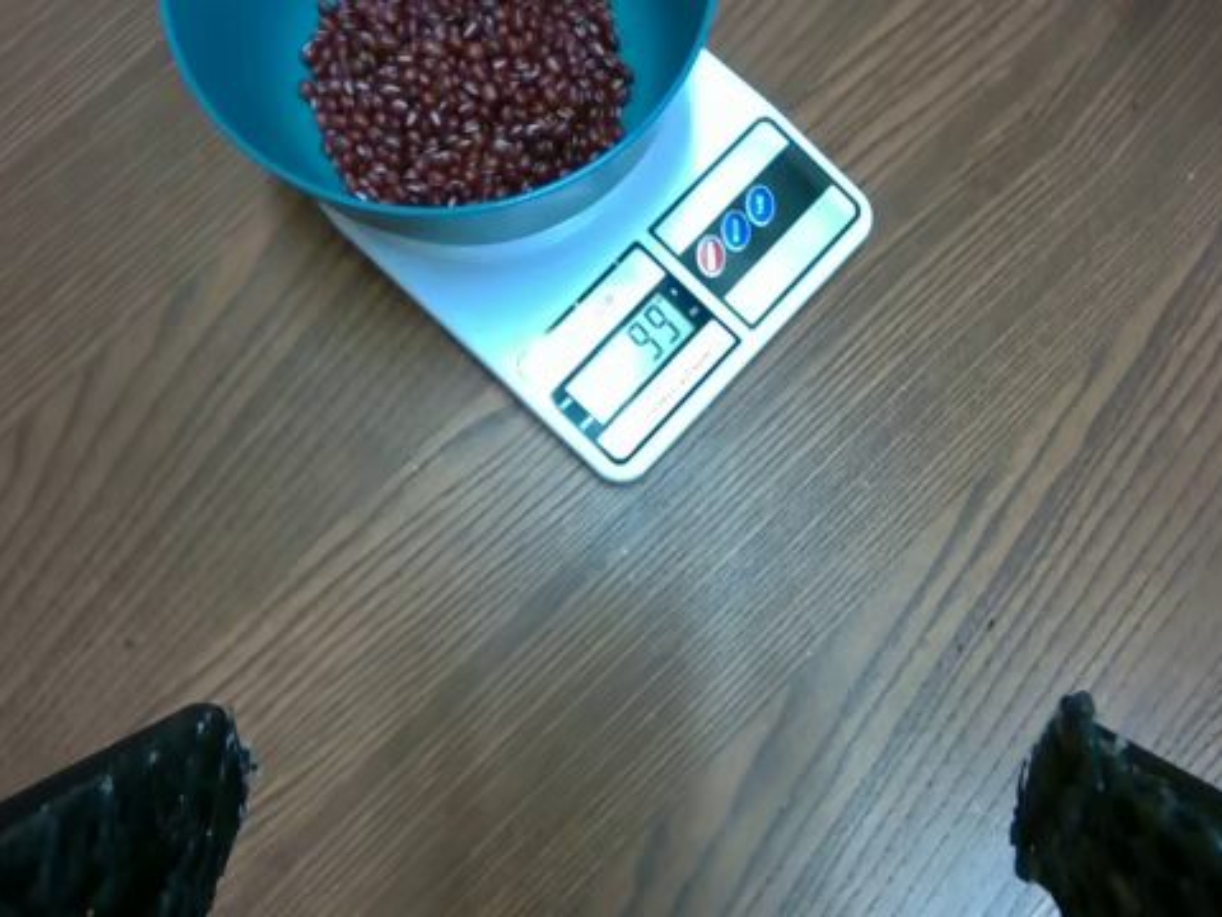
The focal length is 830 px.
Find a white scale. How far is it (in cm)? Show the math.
Location: (619, 309)
Edge pixels: (474, 356), (738, 77)
Size in the image = √((738 − 474)² + (356 − 77)²) = 384 px
Real size ≈ 15.2 cm
Depth = focal length × real size / size in the image = 830 × 15.2 / 384 = 32.9 cm
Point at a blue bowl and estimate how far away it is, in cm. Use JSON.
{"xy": [240, 39], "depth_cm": 26.8}
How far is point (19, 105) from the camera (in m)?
0.343
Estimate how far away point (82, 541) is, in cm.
31.5
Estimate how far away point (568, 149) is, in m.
0.292
